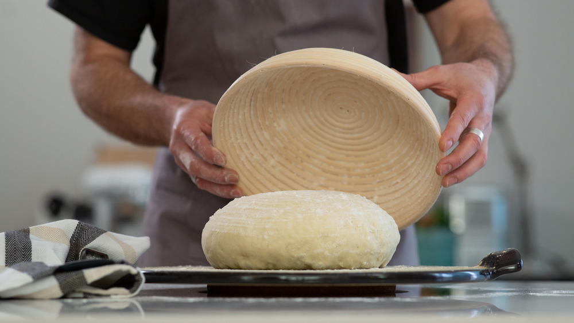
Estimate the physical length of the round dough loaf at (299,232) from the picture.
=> 20.3 cm
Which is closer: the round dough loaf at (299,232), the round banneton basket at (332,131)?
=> the round dough loaf
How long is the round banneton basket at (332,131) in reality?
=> 28.7 cm
